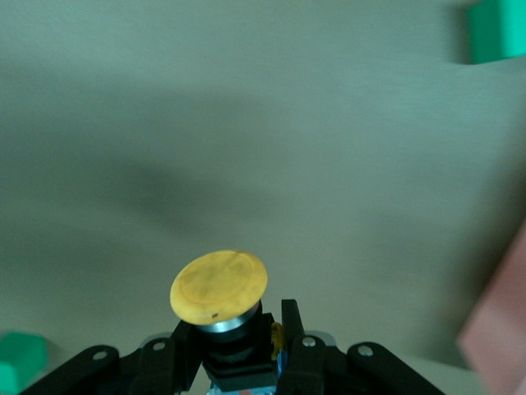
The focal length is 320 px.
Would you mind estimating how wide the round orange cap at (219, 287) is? 4.1 cm
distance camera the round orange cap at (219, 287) 12.5 cm
